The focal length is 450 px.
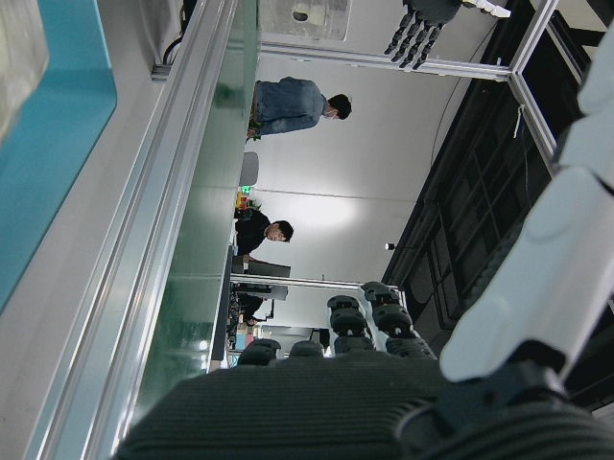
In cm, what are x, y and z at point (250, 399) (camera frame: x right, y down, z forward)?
(-1.2, 3.5, 9.3)

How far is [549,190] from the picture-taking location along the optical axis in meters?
0.097

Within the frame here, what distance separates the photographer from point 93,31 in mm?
380

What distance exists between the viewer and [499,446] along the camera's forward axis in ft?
0.247

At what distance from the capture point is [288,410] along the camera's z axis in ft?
0.295

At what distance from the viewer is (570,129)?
3.92 inches

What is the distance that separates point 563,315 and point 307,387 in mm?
53

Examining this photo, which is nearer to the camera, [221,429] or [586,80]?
[221,429]

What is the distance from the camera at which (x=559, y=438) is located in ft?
0.242

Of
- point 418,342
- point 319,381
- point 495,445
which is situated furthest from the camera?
point 418,342

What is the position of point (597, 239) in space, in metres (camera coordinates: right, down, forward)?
(0.056, 0.001, 0.086)

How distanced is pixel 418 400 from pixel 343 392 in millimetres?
16

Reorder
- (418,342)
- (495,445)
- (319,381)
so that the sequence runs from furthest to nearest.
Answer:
(418,342) → (319,381) → (495,445)

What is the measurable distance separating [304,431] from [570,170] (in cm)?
7.6

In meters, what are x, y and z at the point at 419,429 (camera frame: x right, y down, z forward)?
(0.021, 0.038, 0.085)

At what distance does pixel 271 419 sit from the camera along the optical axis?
8.8 centimetres

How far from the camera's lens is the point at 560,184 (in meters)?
0.093

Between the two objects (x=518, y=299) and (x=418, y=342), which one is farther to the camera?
(x=418, y=342)

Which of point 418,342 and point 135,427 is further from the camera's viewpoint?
point 418,342

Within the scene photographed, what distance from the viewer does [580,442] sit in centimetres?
7.5
